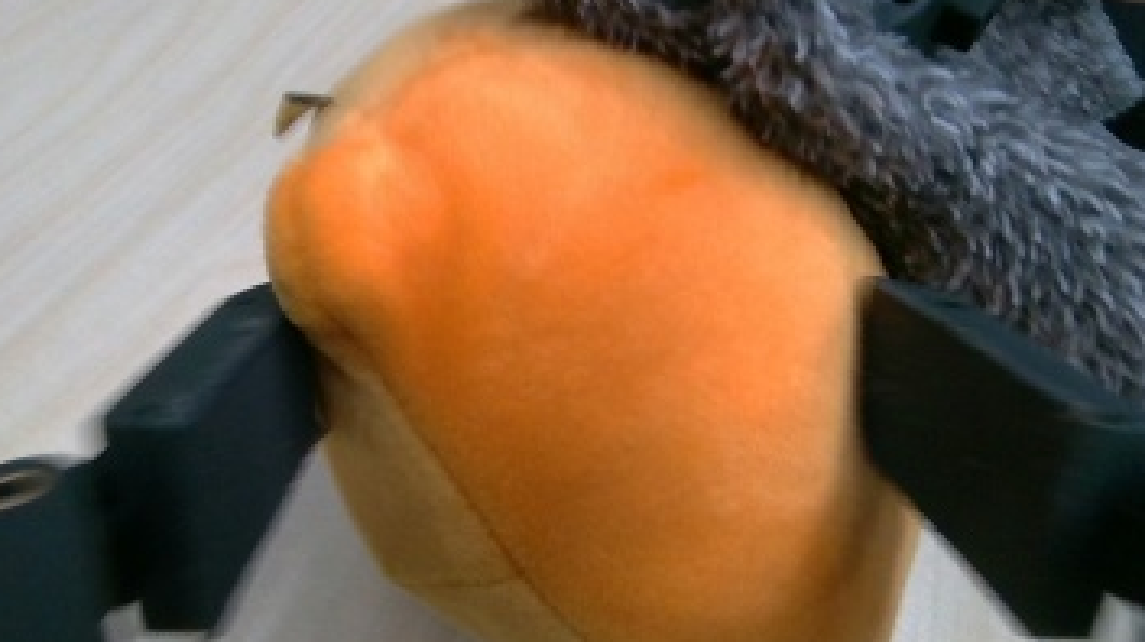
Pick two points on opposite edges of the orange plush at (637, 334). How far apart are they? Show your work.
Actual span ≈ 6.5 cm
Endpoints: (325, 378), (858, 303)
Span in the image = sqrt((858 - 325)^2 + (378 - 303)^2) = 538 px
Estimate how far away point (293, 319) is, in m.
0.080
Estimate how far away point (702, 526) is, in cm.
7.7
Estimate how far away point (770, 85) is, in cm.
8.9
